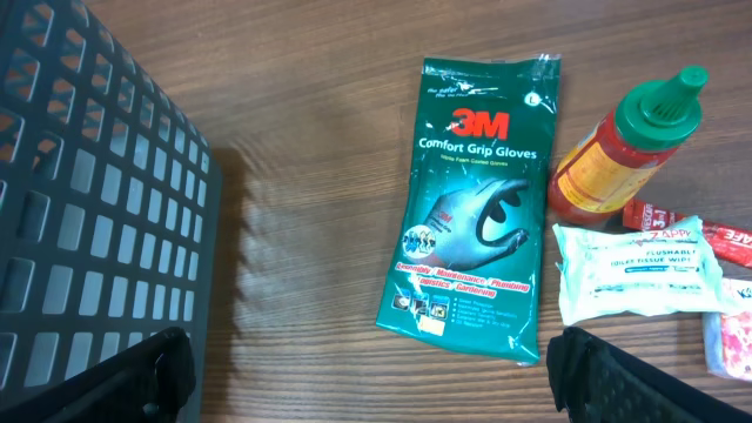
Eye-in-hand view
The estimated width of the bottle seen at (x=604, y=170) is 0.048 metres.
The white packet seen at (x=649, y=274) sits 0.296 metres from the camera.
